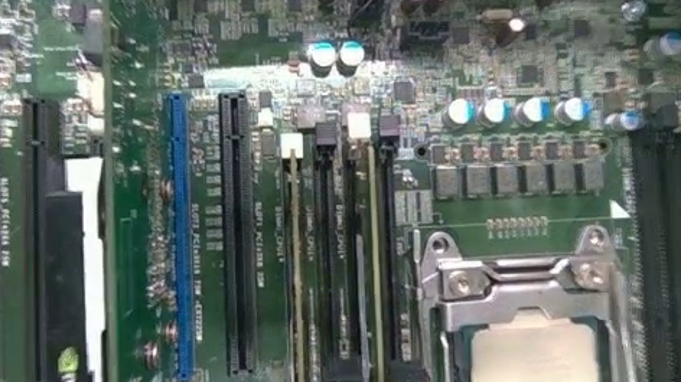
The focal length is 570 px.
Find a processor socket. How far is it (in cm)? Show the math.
Pixel: (540, 376)
Edges: (423, 350), (627, 341)
Span in pixels = √((627 − 423)² + (350 − 341)²) = 204 px
True span ≈ 7.3 cm
Distance from the camera = focal length × true span / span in pixels = 570 × 7.3 / 204 = 20.4 cm
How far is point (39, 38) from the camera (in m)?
0.188
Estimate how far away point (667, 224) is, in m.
0.204
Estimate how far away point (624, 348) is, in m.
0.197
